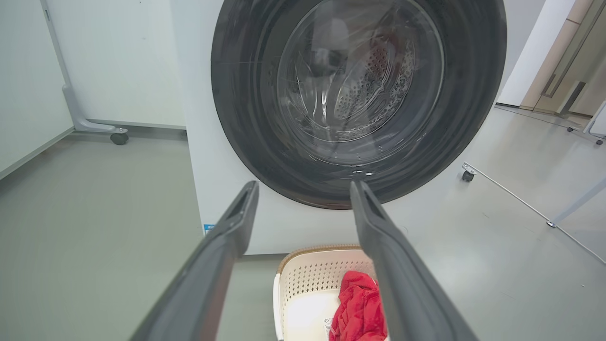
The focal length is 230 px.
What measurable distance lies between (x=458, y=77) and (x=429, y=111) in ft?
0.238

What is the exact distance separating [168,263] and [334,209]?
0.454m

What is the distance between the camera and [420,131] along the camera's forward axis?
0.461 metres

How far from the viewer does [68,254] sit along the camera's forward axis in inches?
21.87

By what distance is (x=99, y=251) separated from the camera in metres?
0.578

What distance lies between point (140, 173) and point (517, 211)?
5.597ft

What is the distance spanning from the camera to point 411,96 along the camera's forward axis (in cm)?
44.5

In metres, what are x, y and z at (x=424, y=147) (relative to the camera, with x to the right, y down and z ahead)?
(0.247, -0.069, 0.469)

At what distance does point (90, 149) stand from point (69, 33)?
46.3 cm

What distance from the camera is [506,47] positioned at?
0.358 m

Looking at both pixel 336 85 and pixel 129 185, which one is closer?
pixel 336 85

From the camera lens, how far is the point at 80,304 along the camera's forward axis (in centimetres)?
46.6

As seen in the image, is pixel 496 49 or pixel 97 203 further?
pixel 97 203

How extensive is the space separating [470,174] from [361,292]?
3.627ft

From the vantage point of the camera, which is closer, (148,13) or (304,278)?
(304,278)

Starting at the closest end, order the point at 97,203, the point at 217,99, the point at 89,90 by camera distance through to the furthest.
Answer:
1. the point at 217,99
2. the point at 97,203
3. the point at 89,90

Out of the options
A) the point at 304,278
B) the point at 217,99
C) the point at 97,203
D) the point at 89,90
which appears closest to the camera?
the point at 217,99

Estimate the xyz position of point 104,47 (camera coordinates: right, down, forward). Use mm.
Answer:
(-806, -542, 879)

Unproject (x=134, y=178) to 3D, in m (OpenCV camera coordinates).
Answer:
(-0.640, -0.009, 0.850)

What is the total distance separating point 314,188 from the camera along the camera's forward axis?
1.533ft

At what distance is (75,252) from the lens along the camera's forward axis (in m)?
0.565

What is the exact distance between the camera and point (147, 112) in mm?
1060

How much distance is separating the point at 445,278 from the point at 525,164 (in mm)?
1606
